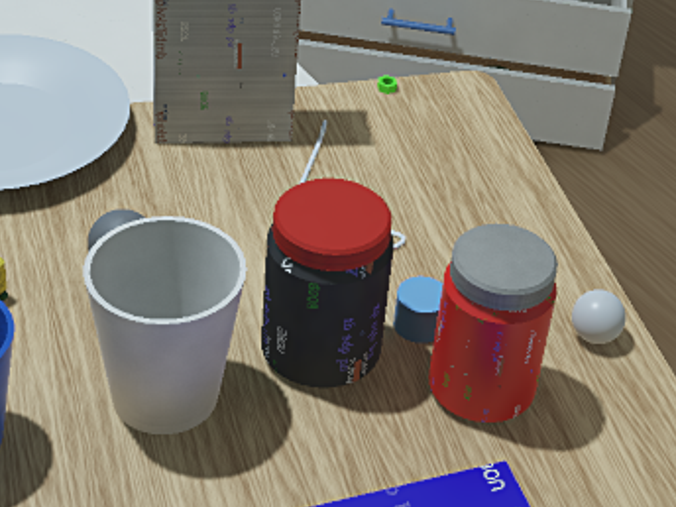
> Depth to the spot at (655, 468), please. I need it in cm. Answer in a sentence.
It's 79.9 centimeters away.
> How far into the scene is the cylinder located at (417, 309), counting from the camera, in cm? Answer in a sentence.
The cylinder located at (417, 309) sits about 84.6 centimeters away.
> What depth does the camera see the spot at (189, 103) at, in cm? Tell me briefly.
Maybe 96.5 centimeters.
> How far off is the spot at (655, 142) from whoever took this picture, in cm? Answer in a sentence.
That's 224.5 centimeters.
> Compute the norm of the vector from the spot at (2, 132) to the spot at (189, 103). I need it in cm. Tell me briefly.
12.3 centimeters
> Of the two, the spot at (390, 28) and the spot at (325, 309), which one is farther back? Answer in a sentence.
The spot at (390, 28) is the farther one.
